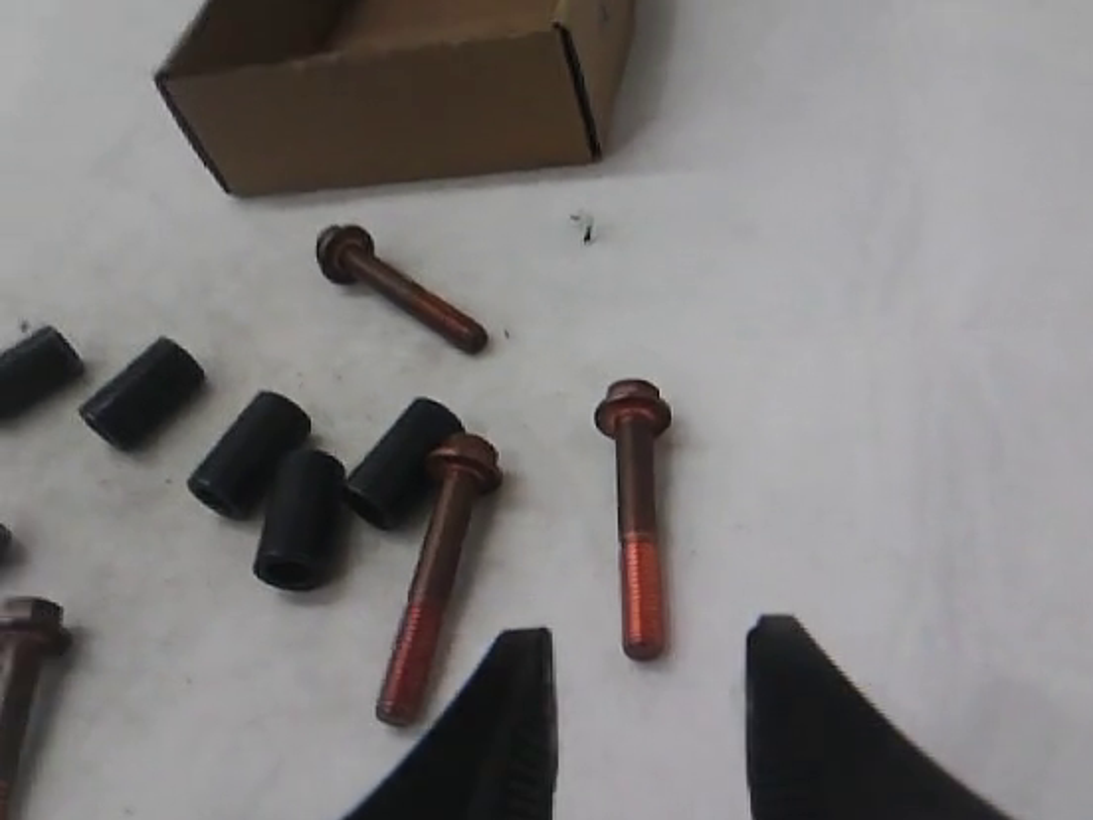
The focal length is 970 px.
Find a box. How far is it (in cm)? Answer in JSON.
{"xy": [398, 102], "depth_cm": 34.2}
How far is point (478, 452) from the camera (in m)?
0.263
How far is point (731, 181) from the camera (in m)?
0.333
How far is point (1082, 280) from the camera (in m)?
0.277
